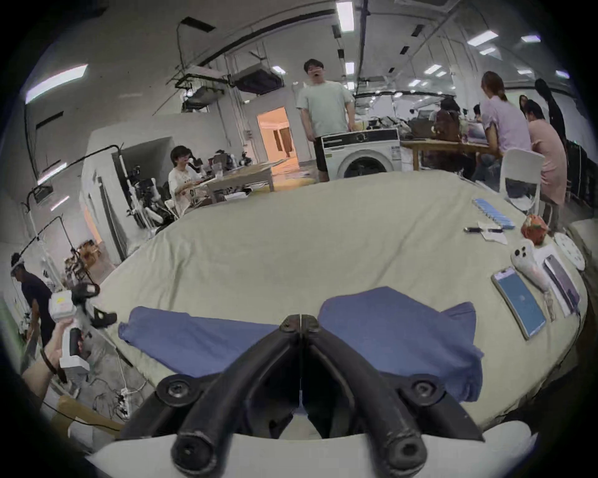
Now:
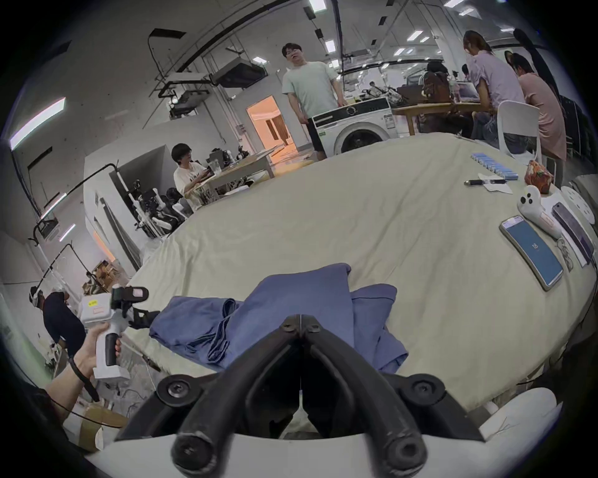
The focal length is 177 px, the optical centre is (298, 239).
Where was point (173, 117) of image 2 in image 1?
[184, 110]
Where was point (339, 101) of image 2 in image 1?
[350, 125]
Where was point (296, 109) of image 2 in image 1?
[306, 125]
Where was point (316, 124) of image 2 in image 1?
[324, 145]
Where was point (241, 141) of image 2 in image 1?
[246, 146]
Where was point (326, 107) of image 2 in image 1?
[337, 129]
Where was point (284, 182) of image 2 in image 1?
[285, 199]
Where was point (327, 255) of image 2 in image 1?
[326, 286]
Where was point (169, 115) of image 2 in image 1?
[181, 107]
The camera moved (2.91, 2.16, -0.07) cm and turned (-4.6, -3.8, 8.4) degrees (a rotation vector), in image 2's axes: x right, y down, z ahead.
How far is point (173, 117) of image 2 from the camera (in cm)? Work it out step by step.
In image 1: (184, 110)
Lens distortion: too large to triangulate
Depth ≈ 389.7 cm
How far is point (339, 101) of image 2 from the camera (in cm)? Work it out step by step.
In image 1: (350, 125)
Lens distortion: too large to triangulate
Depth ≈ 138.8 cm
